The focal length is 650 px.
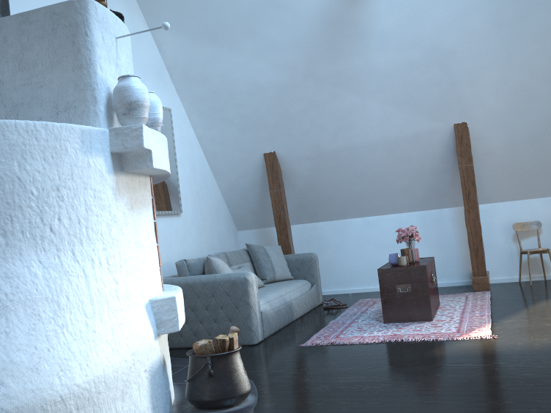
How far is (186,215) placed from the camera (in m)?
7.41

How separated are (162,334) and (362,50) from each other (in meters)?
4.28

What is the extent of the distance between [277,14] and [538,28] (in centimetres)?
255

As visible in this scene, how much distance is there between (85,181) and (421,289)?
3.50 m

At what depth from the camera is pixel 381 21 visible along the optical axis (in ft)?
21.7

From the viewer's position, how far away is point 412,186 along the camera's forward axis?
7.91 meters

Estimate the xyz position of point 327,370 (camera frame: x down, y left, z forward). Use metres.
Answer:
(1.08, -0.34, 4.29)

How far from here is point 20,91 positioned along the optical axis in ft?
11.5

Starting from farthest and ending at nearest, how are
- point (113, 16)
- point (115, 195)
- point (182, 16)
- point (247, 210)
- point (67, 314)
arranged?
point (247, 210), point (182, 16), point (113, 16), point (115, 195), point (67, 314)

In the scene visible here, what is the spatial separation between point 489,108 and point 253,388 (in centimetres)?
445

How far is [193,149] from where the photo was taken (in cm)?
779

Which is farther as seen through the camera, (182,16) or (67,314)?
(182,16)

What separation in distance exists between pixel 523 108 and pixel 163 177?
176 inches

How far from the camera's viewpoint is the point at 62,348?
8.99 feet

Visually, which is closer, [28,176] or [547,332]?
[28,176]

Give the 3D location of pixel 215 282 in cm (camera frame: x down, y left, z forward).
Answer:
(65, 51, 553)

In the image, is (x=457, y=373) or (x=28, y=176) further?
(x=457, y=373)

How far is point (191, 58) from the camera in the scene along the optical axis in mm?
7210

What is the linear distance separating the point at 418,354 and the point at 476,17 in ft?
11.7

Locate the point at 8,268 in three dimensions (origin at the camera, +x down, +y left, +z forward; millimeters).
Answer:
(268, 1154, 2752)

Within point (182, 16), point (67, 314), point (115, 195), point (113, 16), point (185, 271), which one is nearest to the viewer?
point (67, 314)

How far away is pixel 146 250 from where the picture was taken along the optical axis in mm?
3700

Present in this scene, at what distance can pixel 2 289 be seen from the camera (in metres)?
2.69
